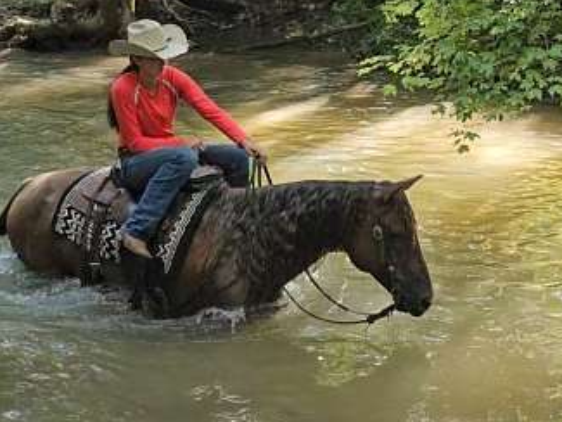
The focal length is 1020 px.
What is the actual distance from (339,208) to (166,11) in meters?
15.0

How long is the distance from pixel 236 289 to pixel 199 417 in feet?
4.25

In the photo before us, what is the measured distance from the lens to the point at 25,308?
661 cm

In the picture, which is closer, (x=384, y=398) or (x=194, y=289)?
(x=384, y=398)

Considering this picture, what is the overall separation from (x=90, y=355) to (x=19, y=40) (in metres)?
14.0

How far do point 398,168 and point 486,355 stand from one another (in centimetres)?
479

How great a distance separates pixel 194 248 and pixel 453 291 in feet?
6.23

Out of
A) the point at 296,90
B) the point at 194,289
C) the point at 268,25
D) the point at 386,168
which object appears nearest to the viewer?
the point at 194,289

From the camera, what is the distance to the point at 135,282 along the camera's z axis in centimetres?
637

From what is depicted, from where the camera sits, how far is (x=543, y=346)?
19.6 ft

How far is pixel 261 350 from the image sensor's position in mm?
5901

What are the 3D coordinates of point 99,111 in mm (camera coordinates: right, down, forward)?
(-2382, -1304, 13263)

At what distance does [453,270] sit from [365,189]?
196cm

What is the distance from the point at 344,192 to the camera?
5.77 meters

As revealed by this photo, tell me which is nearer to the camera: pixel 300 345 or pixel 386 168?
pixel 300 345

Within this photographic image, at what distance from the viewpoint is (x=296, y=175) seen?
1009cm

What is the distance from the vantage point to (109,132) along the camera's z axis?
12021 millimetres

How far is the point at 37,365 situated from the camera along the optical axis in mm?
5545

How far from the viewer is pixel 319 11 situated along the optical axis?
2027 cm

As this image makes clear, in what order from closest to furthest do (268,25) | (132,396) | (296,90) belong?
(132,396)
(296,90)
(268,25)

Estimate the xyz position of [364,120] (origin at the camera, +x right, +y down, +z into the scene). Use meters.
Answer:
(1.05, -1.15, 12.99)

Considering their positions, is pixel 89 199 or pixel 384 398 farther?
pixel 89 199

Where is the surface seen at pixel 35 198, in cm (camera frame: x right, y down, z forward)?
(-174, -9, 716)
